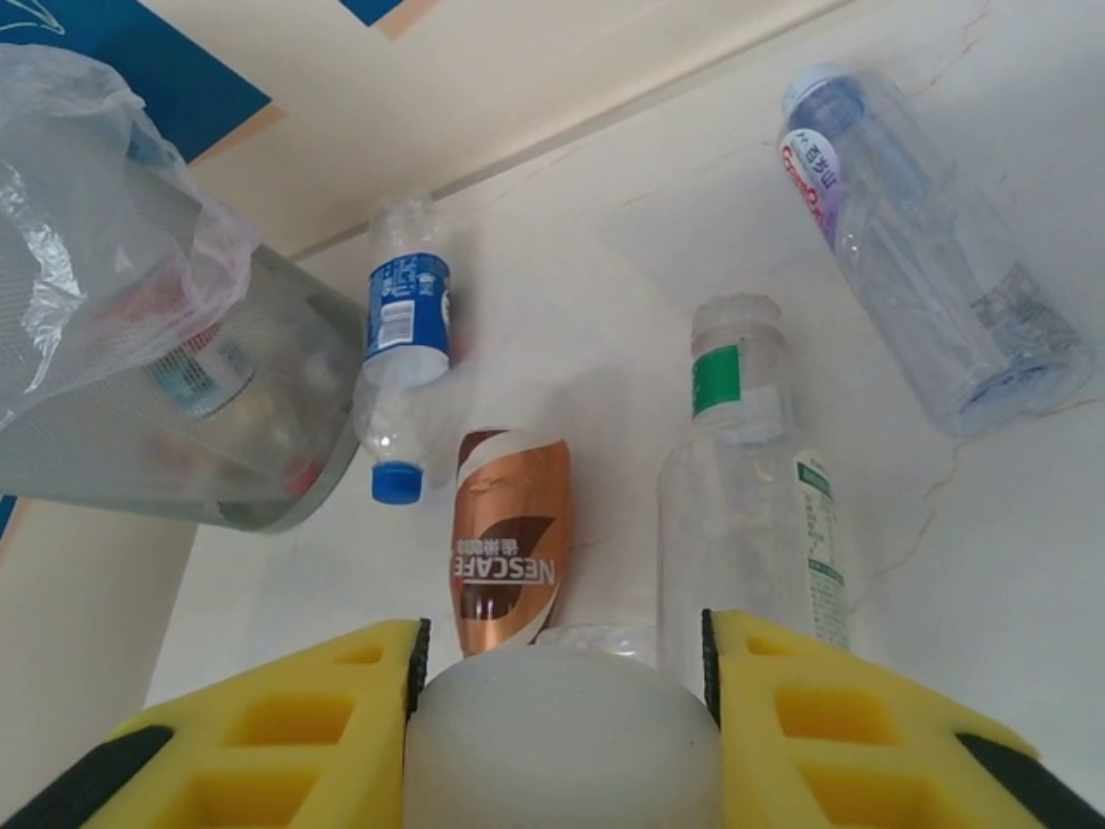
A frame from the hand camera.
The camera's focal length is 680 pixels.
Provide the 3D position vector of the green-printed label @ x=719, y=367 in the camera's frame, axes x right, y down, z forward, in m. [0.070, -0.020, 0.281]
